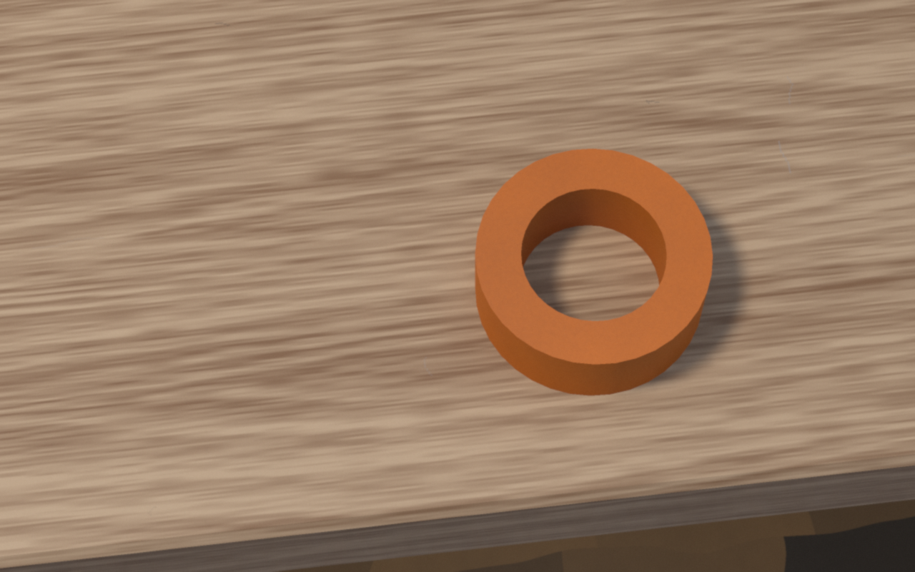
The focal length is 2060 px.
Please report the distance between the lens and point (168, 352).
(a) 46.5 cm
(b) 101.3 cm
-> a
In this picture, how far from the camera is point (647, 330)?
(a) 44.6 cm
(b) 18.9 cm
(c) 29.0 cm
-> a
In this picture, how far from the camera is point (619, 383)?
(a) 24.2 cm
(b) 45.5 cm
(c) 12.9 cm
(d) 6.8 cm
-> b
